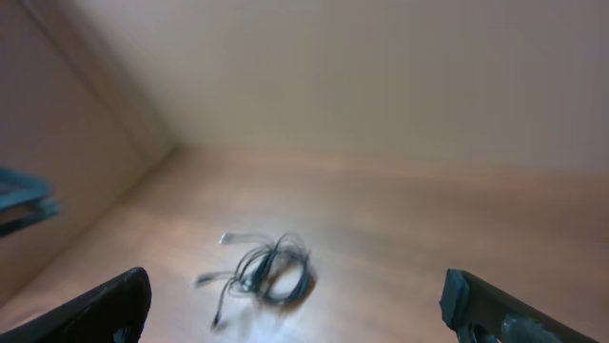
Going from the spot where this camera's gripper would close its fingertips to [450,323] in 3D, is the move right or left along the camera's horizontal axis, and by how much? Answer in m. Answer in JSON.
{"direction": "right", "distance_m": 0.046}

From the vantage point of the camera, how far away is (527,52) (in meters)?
0.400

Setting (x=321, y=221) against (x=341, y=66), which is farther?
(x=321, y=221)

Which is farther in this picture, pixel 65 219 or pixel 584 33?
pixel 65 219

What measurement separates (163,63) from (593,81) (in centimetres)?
85.6

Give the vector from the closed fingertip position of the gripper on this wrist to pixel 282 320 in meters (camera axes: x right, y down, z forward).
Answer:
(-0.030, 0.199, 0.385)

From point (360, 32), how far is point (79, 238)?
2.971 feet

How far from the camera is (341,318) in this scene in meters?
0.452

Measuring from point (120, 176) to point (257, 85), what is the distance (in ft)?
1.871

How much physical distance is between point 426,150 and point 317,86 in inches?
9.67

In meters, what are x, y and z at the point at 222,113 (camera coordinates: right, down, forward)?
(-0.214, -0.153, 0.833)

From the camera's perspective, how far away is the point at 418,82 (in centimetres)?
50.4

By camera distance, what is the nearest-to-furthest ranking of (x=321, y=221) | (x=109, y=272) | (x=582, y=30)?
(x=582, y=30)
(x=321, y=221)
(x=109, y=272)

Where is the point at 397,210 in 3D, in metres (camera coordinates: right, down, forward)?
(0.175, 0.072, 0.565)

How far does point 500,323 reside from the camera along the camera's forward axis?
0.233 feet

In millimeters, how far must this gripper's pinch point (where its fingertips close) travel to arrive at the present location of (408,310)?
399

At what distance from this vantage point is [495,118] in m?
0.483

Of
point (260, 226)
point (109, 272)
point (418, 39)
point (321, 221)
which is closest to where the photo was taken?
point (418, 39)

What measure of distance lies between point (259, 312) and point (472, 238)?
35.8 centimetres

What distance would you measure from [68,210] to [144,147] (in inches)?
10.83

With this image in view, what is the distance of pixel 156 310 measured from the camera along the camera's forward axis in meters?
0.578

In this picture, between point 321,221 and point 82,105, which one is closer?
point 321,221

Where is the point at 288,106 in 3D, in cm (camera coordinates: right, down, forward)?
(-2.9, -14.4, 69.2)

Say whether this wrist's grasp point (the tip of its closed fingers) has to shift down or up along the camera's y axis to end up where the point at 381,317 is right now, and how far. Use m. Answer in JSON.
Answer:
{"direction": "down", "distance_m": 0.173}

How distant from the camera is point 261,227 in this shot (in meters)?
0.650

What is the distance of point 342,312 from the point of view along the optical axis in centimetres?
45.7

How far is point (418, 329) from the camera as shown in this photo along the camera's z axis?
1.334 feet
